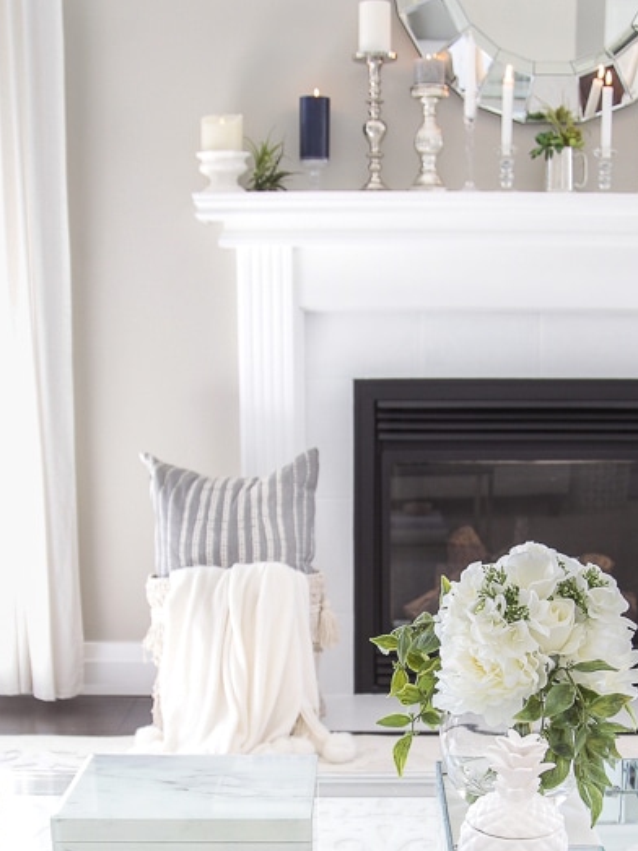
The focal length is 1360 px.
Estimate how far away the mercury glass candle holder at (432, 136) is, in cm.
355.9
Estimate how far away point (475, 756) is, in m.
1.946
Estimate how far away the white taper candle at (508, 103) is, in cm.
348.6
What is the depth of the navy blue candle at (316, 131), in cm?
355.9
